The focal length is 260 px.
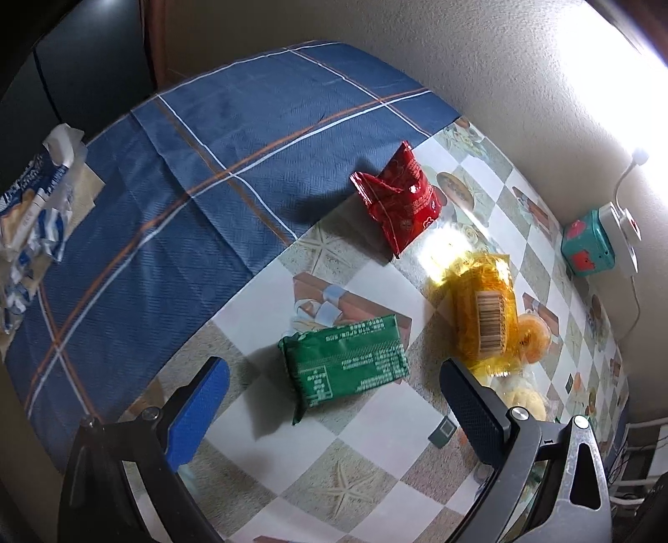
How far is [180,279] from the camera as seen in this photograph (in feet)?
0.502

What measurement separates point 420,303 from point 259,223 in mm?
135

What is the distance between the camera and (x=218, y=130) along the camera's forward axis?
0.638ft

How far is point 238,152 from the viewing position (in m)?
0.192

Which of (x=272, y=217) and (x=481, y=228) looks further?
(x=481, y=228)

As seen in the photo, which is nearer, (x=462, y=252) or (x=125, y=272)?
(x=125, y=272)

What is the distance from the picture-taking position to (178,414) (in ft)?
0.214

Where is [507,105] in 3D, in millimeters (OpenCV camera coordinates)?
(264, -275, 245)

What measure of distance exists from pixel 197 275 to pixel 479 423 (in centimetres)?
17.6

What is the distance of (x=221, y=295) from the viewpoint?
15.7cm

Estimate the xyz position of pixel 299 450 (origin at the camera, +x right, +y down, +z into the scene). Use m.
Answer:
(-0.021, 0.105, 0.140)

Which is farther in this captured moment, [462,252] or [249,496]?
[462,252]

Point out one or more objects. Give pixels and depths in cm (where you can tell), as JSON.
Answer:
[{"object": "torn blue-and-white bag", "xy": [34, 217]}, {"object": "green snack packet", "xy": [347, 364], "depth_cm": 14.0}, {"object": "blue plaid cloth", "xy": [217, 167], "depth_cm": 18.3}, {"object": "orange wrapped snack", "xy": [484, 309], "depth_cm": 16.1}, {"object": "red packet", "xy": [397, 200], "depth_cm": 17.1}]

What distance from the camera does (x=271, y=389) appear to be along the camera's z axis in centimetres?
14.8

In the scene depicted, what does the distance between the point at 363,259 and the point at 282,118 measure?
169 mm

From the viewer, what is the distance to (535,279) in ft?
0.789

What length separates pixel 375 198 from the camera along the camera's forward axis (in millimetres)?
175

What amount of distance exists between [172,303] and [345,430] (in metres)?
0.143
